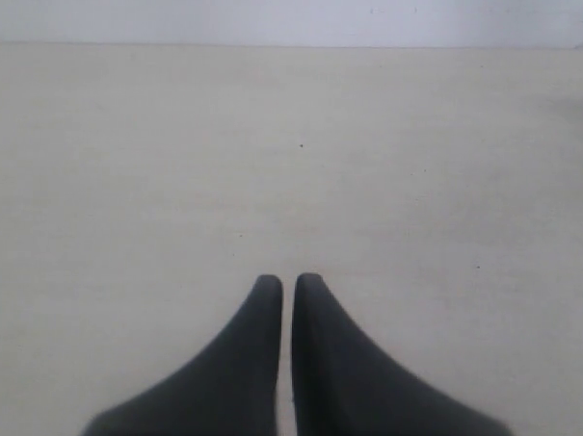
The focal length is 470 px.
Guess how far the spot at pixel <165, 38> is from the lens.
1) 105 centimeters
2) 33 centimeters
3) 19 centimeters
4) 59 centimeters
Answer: 4) 59 centimeters
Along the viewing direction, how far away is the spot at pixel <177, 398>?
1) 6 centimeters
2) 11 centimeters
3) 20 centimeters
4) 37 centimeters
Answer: 1) 6 centimeters
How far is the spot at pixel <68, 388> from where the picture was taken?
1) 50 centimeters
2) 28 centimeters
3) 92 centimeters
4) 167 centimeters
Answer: 2) 28 centimeters
